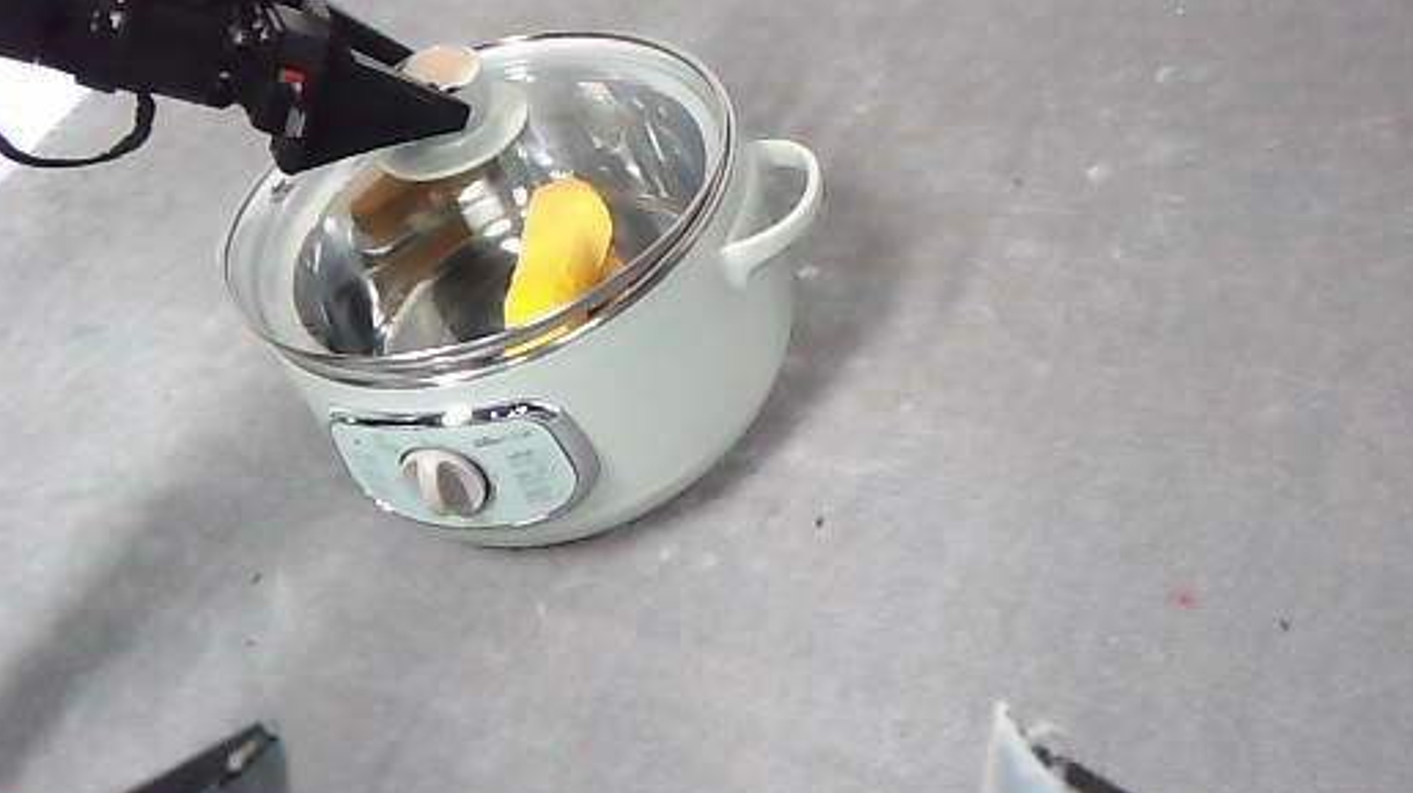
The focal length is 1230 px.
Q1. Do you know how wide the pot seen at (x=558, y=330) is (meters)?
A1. 0.226

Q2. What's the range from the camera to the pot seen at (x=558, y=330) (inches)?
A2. 19.1

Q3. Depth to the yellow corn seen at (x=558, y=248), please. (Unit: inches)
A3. 23.8

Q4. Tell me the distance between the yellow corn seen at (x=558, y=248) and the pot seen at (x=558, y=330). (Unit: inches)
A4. 5.2

